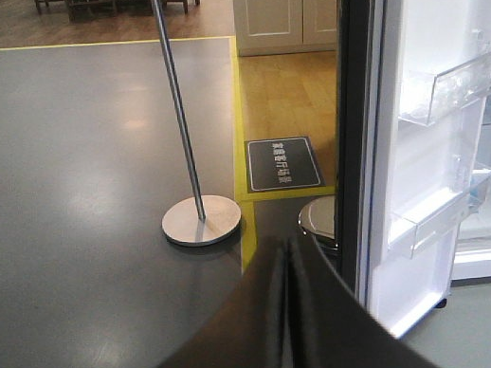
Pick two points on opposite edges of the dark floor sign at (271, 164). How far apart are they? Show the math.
Real size ~ 28.7 cm
Edge pixels: (248, 166), (315, 161)
Size in the image = sqrt((315 - 248)**2 + (166 - 161)**2) = 67 px
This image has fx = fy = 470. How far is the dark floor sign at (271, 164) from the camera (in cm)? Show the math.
Depth = focal length * real size / size in the image = 470 * 28.7 / 67 = 201.3 cm
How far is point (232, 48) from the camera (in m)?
3.566
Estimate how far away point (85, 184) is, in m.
1.925
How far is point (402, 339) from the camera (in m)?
1.177
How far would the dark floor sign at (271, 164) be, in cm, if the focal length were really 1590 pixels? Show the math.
Depth = focal length * real size / size in the image = 1590 * 28.7 / 67 = 681.1 cm
